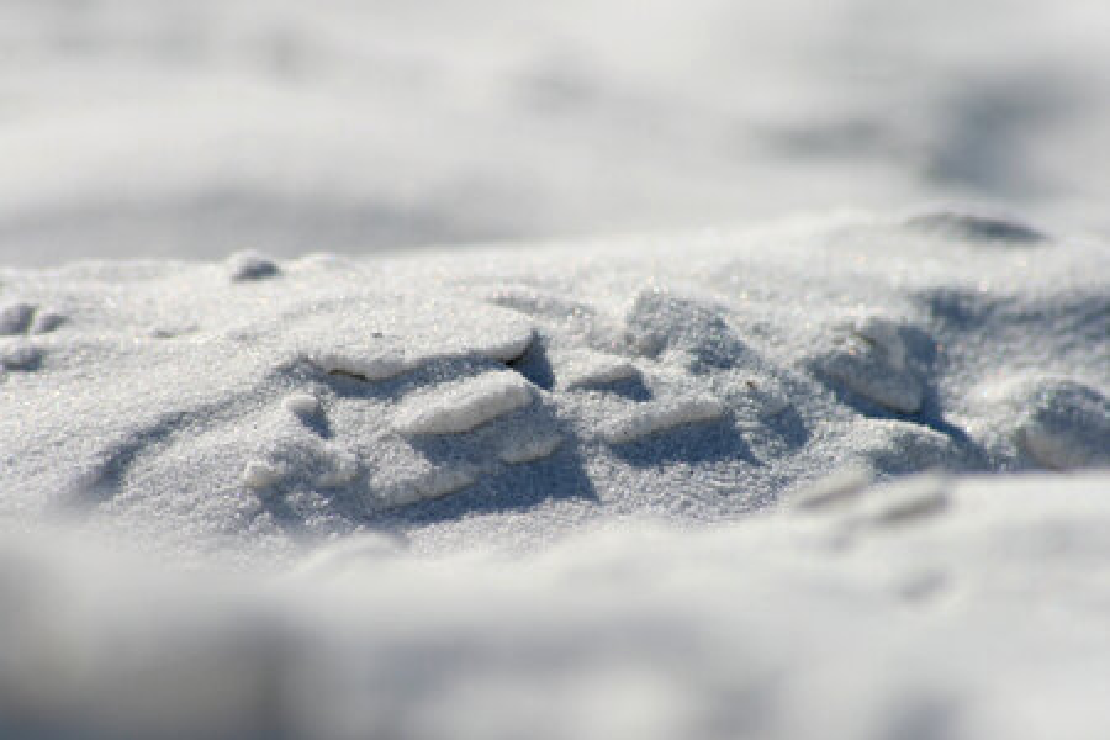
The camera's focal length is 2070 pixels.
The photo places the small ice fragment near (462, 405) at a depth of 46.2 cm.
The surface at (388, 630) appears at a camera distance of 31.1 cm.
The distance between the lens and the surface at (756, 464) is 47.4 cm.
The scene depth at the surface at (131, 469) is 45.0 cm.
The depth of the surface at (53, 383) is 48.2 cm.
The small ice fragment near (462, 405) and the surface at (53, 383) sit about 9.8 cm from each other.
